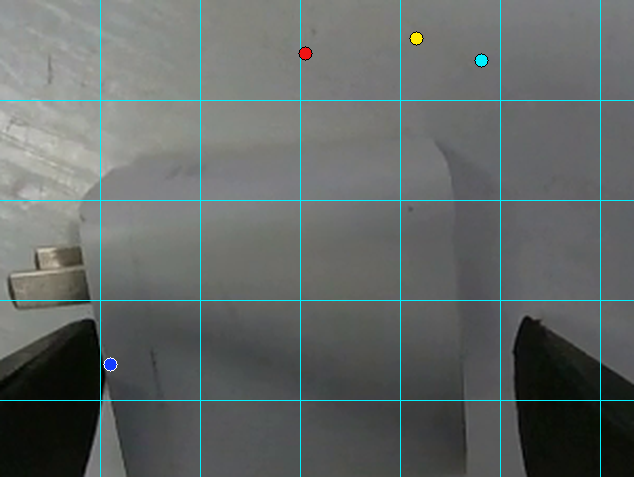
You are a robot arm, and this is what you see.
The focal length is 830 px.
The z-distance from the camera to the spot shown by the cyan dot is one hundred forty-two millimetres.
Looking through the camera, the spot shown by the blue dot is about one hundred twenty-seven millimetres away.
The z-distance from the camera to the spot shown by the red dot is one hundred forty-two millimetres.
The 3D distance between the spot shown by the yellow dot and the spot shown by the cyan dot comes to twelve millimetres.
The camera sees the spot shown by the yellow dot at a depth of one hundred forty-one millimetres.
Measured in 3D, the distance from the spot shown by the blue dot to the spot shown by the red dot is sixty-one millimetres.
